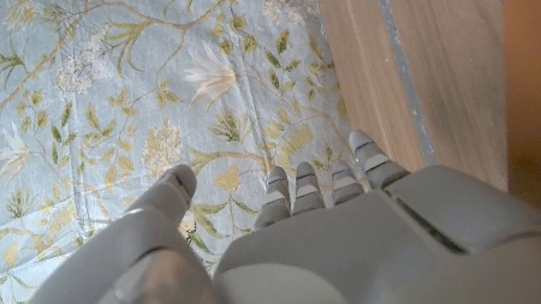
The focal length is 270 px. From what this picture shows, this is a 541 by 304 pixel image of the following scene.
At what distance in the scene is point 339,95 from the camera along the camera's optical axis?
0.489m

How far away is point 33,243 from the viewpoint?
485 mm

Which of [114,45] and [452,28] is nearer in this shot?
[452,28]

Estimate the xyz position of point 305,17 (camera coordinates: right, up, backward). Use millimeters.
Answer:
(68, 239, -513)

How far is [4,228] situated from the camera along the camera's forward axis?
51.1cm

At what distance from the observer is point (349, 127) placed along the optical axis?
48.0 cm

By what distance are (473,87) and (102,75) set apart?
57.9 cm

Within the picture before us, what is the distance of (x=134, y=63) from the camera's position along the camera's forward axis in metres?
0.511

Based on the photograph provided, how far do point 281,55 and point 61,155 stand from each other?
1.465 ft

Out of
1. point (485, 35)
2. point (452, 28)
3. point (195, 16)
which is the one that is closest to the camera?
point (485, 35)

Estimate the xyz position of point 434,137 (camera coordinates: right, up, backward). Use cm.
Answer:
(13.6, 1.1, -22.3)

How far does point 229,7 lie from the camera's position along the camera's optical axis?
52.2cm

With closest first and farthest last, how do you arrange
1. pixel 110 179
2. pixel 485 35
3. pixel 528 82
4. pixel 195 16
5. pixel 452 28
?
pixel 528 82 < pixel 485 35 < pixel 452 28 < pixel 110 179 < pixel 195 16

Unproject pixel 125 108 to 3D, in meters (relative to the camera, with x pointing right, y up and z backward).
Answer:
(-0.267, 0.074, -0.492)

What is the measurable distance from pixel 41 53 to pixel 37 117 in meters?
0.130

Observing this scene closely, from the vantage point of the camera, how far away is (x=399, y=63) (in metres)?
0.249

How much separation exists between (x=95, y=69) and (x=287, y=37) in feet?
1.246

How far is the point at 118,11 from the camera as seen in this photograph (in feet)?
1.795

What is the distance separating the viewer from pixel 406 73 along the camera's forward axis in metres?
0.241

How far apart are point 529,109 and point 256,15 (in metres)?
0.504

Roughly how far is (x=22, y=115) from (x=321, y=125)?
0.604m

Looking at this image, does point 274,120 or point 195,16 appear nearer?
point 274,120
